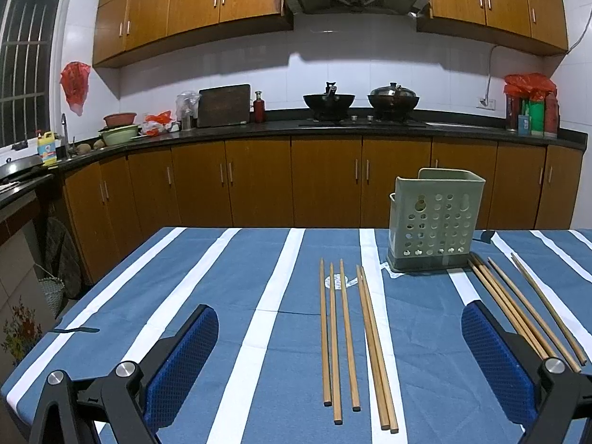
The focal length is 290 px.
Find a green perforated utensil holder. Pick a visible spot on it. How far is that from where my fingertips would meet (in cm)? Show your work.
Where the fingertips would meet: pixel (339, 297), depth ≈ 13.1 cm
Green perforated utensil holder: pixel (435, 207), depth ≈ 39.9 cm
Ahead = object depth - fingertip depth = 39.9 - 13.1 = 26.8 cm
Right of the fingertips ≈ 13.4 cm
Down from the fingertips ≈ -5.4 cm
Distance = √(ahead² + right² + down²) = √(26.8² + 13.4² + (-5.4)²) = 30.4 cm
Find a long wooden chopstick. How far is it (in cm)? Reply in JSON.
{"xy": [334, 336], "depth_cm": 30.5}
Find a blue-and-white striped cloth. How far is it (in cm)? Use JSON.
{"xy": [255, 441], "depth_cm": 18.0}
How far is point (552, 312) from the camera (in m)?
0.308
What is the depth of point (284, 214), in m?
1.681
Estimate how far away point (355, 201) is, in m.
1.650
